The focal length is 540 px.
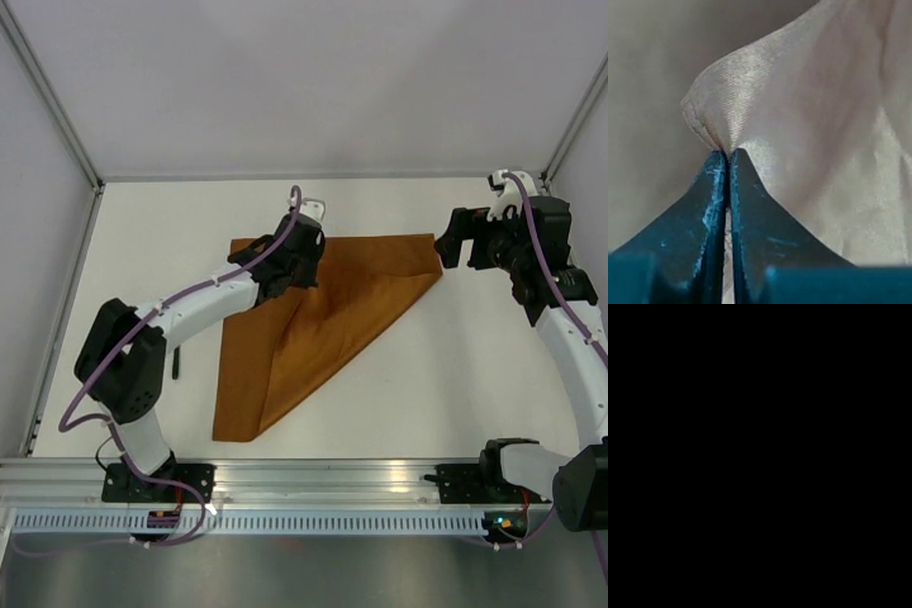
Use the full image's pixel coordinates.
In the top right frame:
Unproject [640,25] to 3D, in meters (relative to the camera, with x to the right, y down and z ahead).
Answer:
(-0.058, -0.061, 0.251)

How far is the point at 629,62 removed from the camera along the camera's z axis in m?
0.25

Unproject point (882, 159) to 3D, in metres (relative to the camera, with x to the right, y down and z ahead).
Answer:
(0.062, 0.003, 0.279)

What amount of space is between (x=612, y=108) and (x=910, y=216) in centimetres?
16.0

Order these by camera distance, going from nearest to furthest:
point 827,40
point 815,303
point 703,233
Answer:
point 815,303, point 703,233, point 827,40

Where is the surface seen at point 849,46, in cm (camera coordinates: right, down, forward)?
(4.4, -5.3, 26.4)

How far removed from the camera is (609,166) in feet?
0.85

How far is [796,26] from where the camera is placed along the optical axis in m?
0.26

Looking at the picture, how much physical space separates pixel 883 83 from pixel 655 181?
0.12 m

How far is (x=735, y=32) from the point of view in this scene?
0.843 ft

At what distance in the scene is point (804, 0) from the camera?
258mm

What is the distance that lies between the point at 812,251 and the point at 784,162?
179 millimetres

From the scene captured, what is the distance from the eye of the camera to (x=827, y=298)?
0.110 ft

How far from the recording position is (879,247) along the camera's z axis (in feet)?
0.94

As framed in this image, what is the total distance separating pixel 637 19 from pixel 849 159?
126mm

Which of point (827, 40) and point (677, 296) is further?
point (827, 40)

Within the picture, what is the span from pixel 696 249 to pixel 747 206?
2.2 cm

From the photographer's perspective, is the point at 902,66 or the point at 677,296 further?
the point at 902,66

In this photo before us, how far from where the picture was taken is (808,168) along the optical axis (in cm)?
26.9

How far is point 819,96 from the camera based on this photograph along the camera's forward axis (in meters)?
0.26

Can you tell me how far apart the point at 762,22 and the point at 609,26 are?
7.3 centimetres

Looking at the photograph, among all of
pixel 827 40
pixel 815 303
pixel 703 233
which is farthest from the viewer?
pixel 827 40
